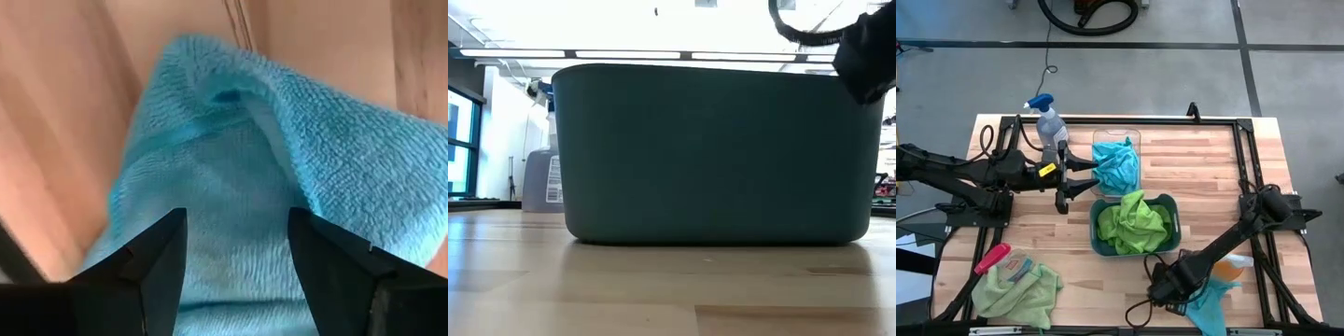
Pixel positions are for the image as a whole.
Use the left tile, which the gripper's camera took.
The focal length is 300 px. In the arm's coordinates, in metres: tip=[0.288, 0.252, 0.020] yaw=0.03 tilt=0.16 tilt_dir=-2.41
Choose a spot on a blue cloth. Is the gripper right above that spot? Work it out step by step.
Blue cloth: at (301, 177)
Going straight down, the gripper lands at: (243, 207)
Offset right in the picture ~ 0.019 m
Offset up in the picture ~ 0.014 m
Picture right, in the arm's axes = (cos(yaw), sin(yaw)) = (cos(0.03), sin(0.03)) = (1.000, 0.030)
Picture up, in the arm's axes = (-sin(yaw), cos(yaw)) = (-0.030, 1.000)
Move = offset right * picture right + offset up * picture up = 0.019 * (1.000, 0.030) + 0.014 * (-0.030, 1.000) = (0.019, 0.015) m
New position = tip + move = (0.288, 0.252) + (0.019, 0.015) = (0.307, 0.267) m
Distance to move = sqrt(0.019**2 + 0.015**2) = 0.024 m
Lined up (within 0.02 m)? 0.024 >= 0.02, so no
